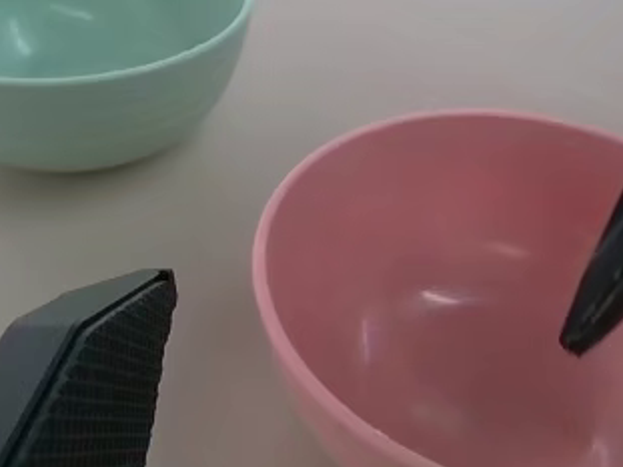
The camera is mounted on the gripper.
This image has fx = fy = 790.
How far off is the point at (507, 51) from whoever took this picture?
a) 78 mm
b) 135 mm
c) 233 mm
d) 404 mm
d)

For the log: distance between the point at (397, 311) and the point at (91, 195)?
a) 236 mm
b) 126 mm
b)

What's the range from the camera to the point at (91, 195)?
a) 296 mm
b) 79 mm
c) 153 mm
d) 573 mm
a)

Under 140 mm from the camera, the point at (387, 373)?
a) Yes
b) No
b)

From the camera, how far is the point at (529, 441)?
a) 321 mm
b) 209 mm
b)

How far back from the lens is the point at (397, 311)?
a) 783 mm
b) 242 mm
c) 436 mm
d) 1407 mm
b)

Find the distance between the point at (595, 447) and the point at (387, 373).
a) 60 mm
b) 31 mm
c) 116 mm
a)

Measure how far the point at (573, 325) and the point at (507, 51) are from each other.
a) 237 mm
b) 126 mm
c) 67 mm
a)

